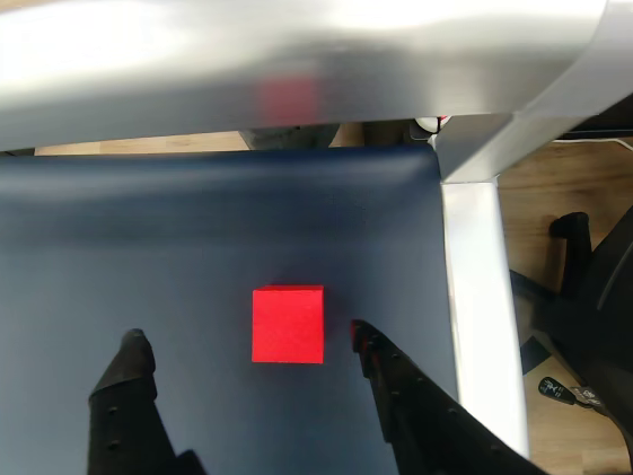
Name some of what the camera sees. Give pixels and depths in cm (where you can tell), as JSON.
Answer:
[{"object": "cube", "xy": [289, 324]}, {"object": "dark blue mat", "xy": [120, 243], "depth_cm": 18.4}]

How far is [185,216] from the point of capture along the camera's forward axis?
18.4 cm

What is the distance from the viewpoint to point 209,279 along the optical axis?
182 mm

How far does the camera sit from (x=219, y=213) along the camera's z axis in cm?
18.4

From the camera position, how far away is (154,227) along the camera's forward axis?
0.184m

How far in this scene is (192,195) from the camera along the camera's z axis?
0.607 ft

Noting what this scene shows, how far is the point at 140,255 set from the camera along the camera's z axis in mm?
183

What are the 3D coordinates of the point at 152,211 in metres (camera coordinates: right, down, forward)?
(-0.112, -0.017, 0.185)

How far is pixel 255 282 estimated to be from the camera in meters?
0.181

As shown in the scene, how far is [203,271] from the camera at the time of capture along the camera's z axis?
0.597ft
